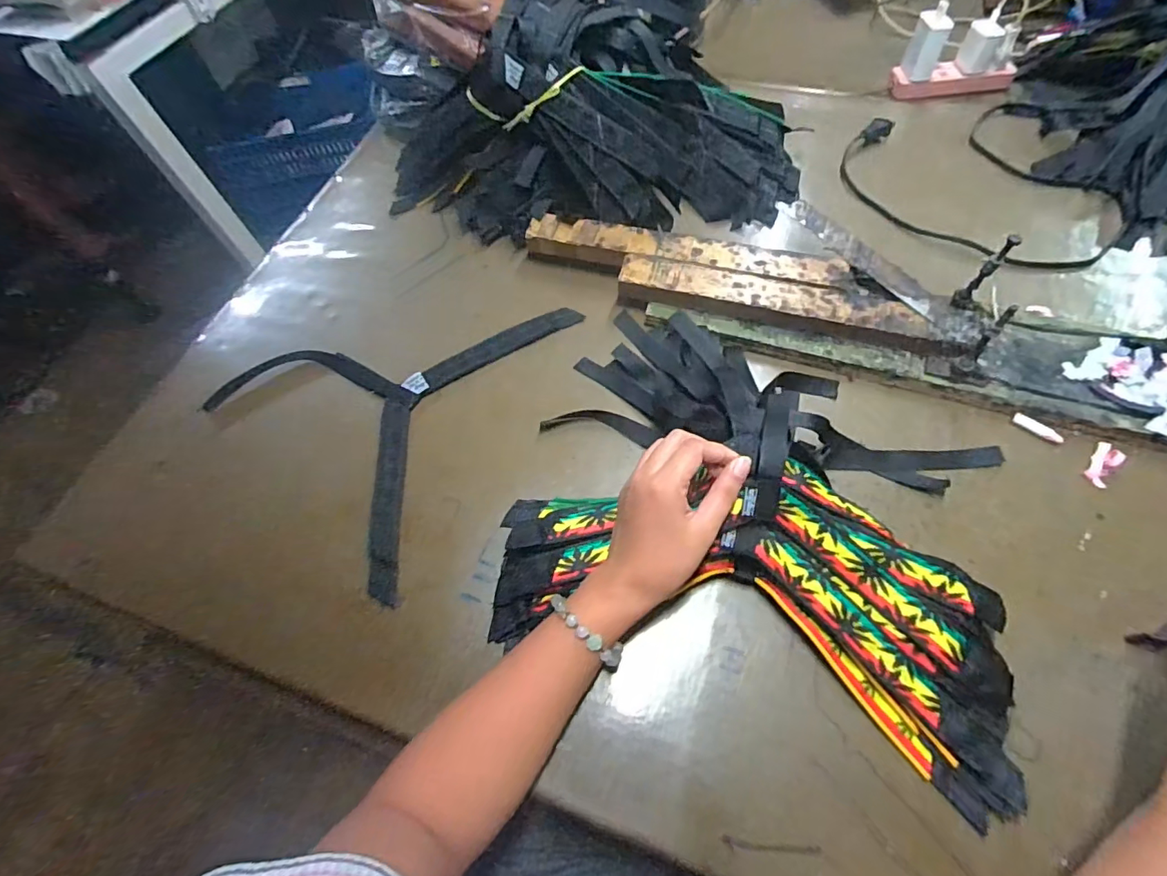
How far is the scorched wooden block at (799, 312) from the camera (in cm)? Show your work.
Opposite edges: (618, 276), (976, 337)
True size ≈ 34.6 cm
Size in the image = √((976 − 618)² + (337 − 276)²) = 363 px
Focal length ≈ 520 px
Distance = focal length × true size ÷ size in the image = 520 × 34.6 ÷ 363 = 49.6 cm
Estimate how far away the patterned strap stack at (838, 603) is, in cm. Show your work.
Opposite edges: (507, 512), (1012, 708)
True size ≈ 38.9 cm
Size in the image = √((1012 − 507)² + (708 − 512)²) = 542 px
Distance = focal length × true size ÷ size in the image = 520 × 38.9 ÷ 542 = 37.3 cm
